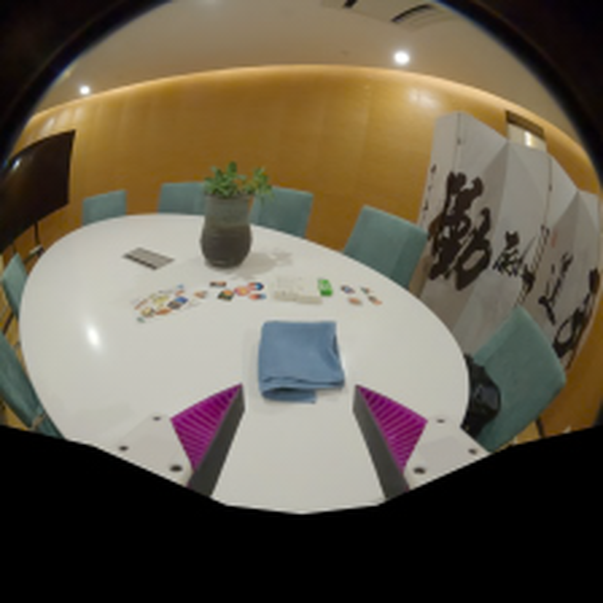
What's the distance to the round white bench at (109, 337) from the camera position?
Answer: Around 46.1cm.
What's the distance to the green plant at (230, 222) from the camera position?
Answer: Around 77.5cm.
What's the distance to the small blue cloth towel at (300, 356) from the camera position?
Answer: Around 50.8cm.
